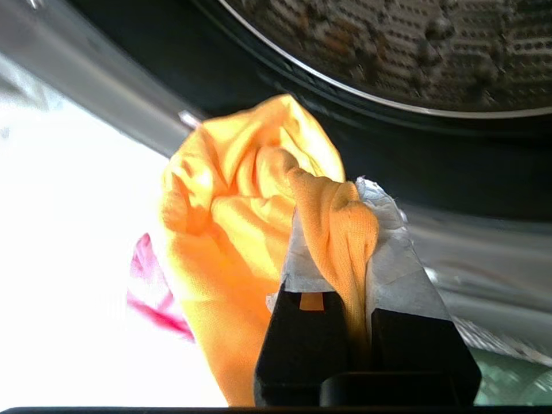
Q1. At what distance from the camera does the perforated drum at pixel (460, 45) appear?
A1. 44.4 centimetres

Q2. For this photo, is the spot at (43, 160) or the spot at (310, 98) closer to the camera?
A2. the spot at (310, 98)

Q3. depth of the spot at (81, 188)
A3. 68.7 centimetres

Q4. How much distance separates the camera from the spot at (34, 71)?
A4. 32.9 centimetres

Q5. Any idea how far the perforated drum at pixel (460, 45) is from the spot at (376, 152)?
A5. 22.4 centimetres

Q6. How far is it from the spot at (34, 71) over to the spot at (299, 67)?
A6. 23.1 centimetres

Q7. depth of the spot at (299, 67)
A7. 37.0 centimetres

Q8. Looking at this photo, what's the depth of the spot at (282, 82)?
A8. 36.5 centimetres

